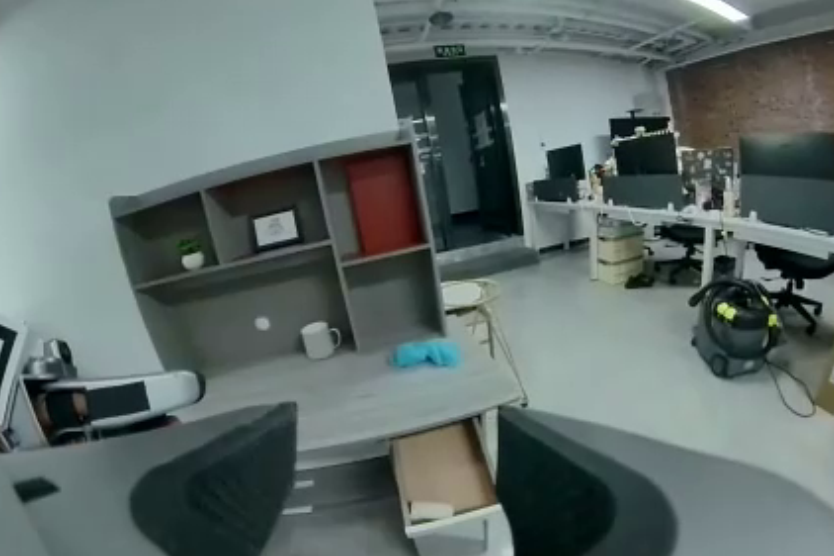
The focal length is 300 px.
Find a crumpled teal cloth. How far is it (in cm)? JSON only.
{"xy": [425, 355], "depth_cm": 73.9}
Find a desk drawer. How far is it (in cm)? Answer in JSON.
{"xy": [443, 475], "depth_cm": 57.1}
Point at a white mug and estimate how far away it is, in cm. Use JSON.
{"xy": [323, 337], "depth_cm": 86.8}
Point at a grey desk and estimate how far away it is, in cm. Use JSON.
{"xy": [344, 400], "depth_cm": 65.6}
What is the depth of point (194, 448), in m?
0.05
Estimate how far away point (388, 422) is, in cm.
56.0
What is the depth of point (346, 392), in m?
0.68
